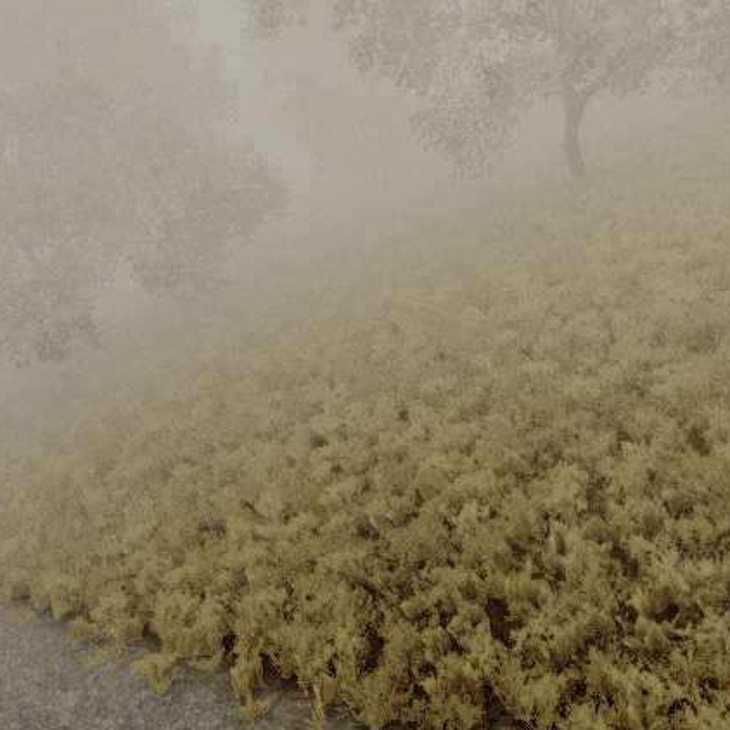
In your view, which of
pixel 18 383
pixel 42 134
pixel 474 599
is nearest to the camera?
pixel 474 599

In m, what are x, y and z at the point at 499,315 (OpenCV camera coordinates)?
(2.64, -0.91, 11.37)

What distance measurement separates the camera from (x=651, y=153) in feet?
56.0

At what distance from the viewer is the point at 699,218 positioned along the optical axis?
12154 millimetres

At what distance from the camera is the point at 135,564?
25.7ft

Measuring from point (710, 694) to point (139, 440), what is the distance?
41.0 ft

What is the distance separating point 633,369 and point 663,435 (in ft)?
5.66

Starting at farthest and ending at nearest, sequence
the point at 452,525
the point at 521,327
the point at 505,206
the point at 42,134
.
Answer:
the point at 42,134 → the point at 505,206 → the point at 521,327 → the point at 452,525

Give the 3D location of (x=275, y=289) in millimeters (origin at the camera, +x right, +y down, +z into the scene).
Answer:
(-3614, -2893, 22474)

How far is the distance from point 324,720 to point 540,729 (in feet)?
5.88

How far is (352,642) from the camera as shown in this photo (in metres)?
5.08

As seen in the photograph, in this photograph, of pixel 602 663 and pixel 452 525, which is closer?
pixel 602 663

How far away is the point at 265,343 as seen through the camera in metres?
16.3

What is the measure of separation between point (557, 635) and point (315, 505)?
405 cm

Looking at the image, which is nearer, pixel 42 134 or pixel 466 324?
pixel 466 324

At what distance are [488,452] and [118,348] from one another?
68.9ft

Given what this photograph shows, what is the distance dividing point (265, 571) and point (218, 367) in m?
10.1

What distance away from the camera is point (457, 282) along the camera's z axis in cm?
1315

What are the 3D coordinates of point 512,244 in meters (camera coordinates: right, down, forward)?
(3.47, -2.76, 13.76)

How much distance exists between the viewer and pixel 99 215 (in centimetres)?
2362

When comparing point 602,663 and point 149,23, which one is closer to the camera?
point 602,663

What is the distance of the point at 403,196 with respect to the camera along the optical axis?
27638mm
